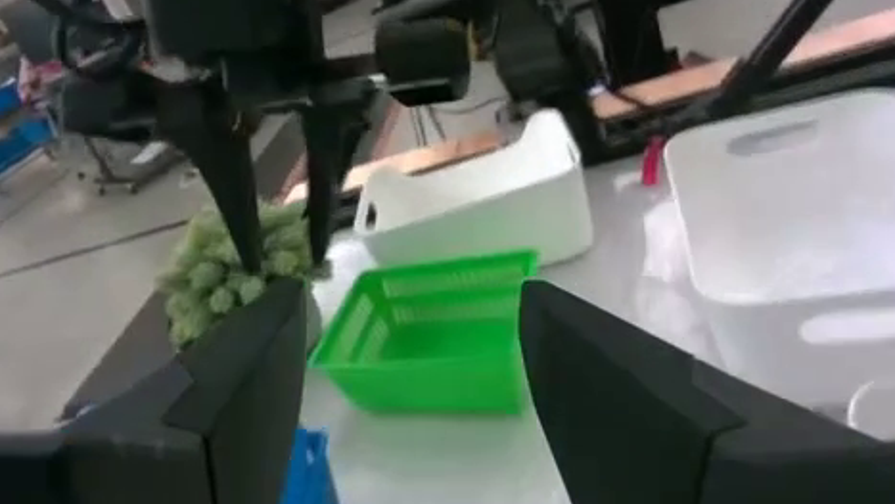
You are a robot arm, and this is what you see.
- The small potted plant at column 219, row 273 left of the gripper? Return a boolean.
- True
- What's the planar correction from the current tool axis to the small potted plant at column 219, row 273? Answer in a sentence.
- You'd move 12.2 centimetres left and 17.0 centimetres down.
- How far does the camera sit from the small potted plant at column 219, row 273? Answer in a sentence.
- That's 49.4 centimetres.
